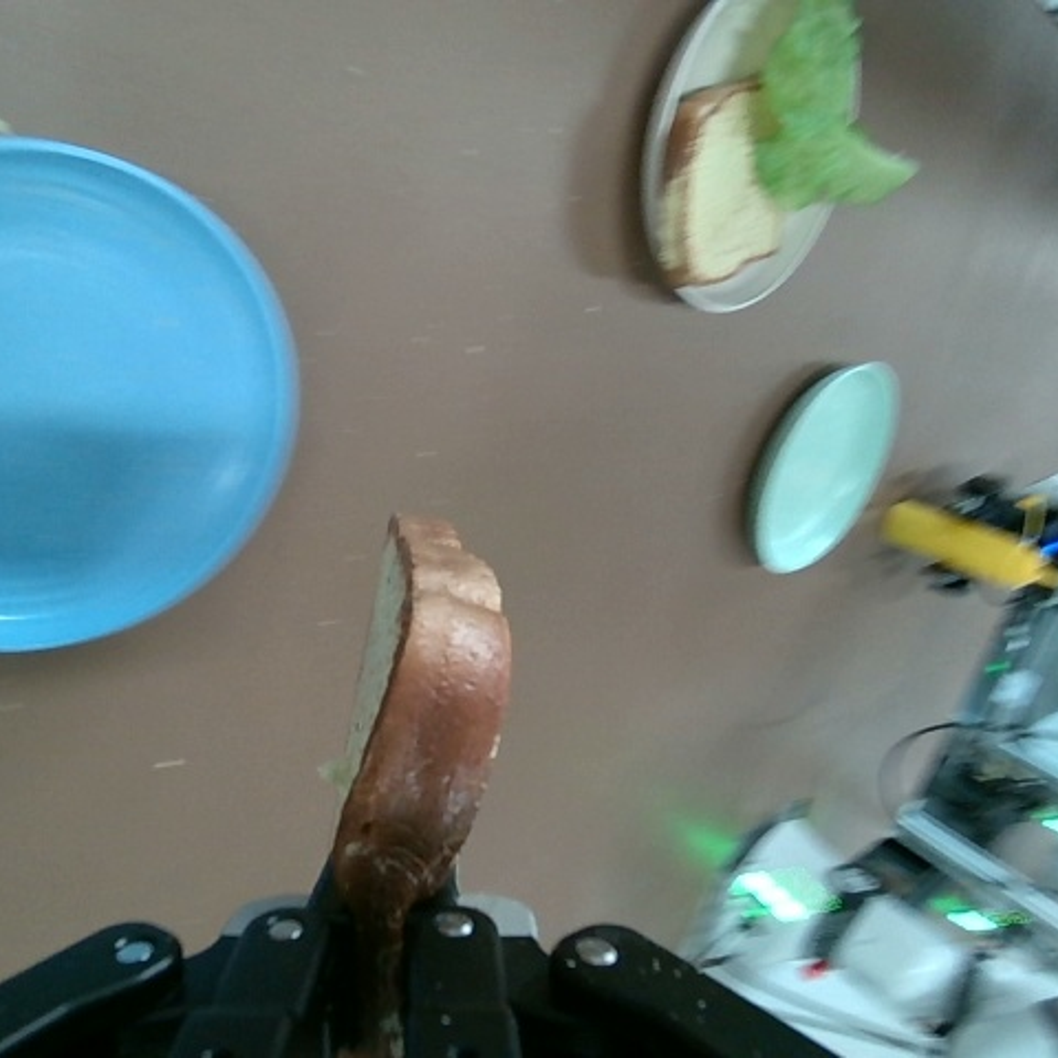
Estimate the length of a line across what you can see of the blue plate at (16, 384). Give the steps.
Actual span ≈ 19.5 cm
Opposite edges: (16, 139), (16, 649)
Span in pixels = 649 - 139 = 510 px
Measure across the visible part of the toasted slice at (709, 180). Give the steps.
Actual span ≈ 10.8 cm
Opposite edges: (692, 93), (729, 276)
Span in pixels = √((729 - 692)² + (276 - 93)²) = 187 px
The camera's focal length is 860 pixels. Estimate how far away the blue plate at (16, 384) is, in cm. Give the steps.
Depth = focal length · actual span / span in pixels = 860 · 19.5 / 510 = 32.9 cm
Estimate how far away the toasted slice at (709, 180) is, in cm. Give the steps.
Depth = focal length · actual span / span in pixels = 860 · 10.8 / 187 = 49.7 cm
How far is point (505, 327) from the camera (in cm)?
48.8
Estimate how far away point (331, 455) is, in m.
0.447
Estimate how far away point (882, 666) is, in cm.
121.8
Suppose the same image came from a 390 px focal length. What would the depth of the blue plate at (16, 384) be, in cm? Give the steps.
Depth = focal length · actual span / span in pixels = 390 · 19.5 / 510 = 14.9 cm
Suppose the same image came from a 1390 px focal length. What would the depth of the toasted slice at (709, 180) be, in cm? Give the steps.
Depth = focal length · actual span / span in pixels = 1390 · 10.8 / 187 = 80.3 cm
